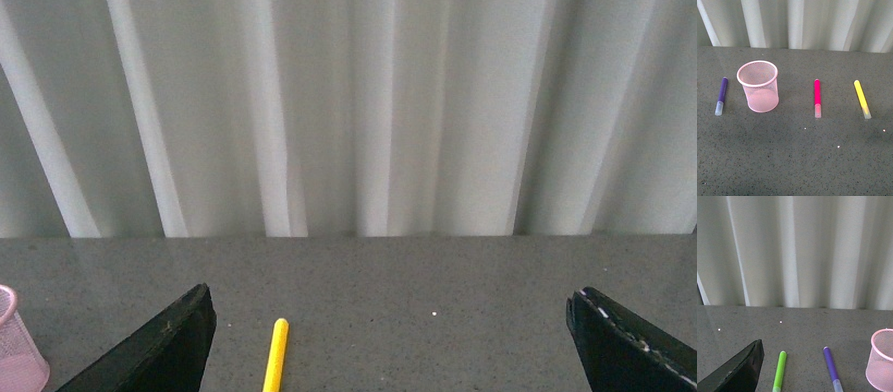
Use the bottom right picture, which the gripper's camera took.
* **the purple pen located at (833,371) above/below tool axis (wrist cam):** down: 26.0cm
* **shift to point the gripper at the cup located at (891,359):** right: 10.9cm, then down: 18.1cm
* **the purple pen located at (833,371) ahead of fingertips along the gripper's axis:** 21.8cm
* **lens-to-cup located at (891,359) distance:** 34.2cm
